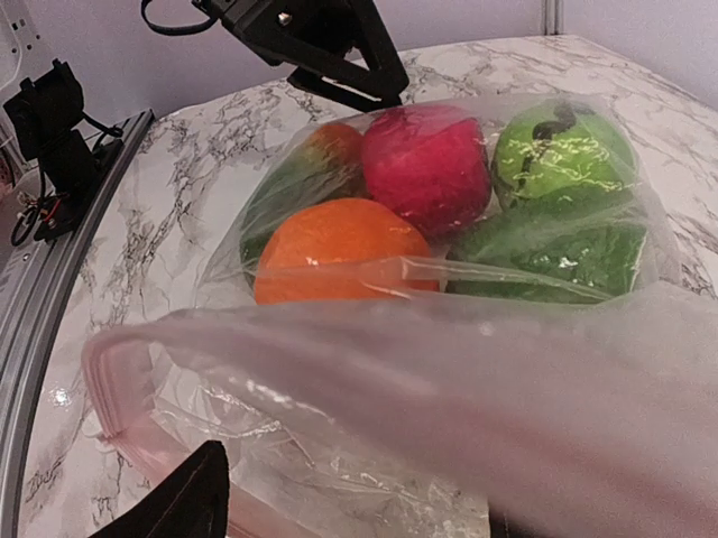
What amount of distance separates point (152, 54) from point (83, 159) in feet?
0.834

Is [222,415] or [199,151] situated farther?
[199,151]

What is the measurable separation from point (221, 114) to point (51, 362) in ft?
1.150

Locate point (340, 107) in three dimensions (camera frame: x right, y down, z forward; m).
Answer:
(-0.010, -0.167, 0.383)

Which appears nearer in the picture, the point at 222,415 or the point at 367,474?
the point at 367,474

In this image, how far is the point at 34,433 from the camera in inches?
6.74

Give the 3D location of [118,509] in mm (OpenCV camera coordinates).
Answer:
(-112, 117, 138)

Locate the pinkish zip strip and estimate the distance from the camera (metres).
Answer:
(118, 376), 0.189 metres

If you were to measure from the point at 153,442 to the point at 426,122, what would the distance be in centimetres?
21.4

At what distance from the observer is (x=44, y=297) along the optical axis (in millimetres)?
261

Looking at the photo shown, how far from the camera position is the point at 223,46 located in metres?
0.518

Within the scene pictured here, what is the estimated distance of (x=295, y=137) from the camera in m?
0.350

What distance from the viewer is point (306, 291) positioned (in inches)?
5.35

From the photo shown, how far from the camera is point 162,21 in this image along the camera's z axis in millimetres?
468

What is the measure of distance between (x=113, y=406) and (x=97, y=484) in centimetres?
4.6

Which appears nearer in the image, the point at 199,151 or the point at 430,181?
the point at 430,181

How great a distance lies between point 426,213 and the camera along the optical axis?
0.582ft

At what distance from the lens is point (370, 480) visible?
0.450ft
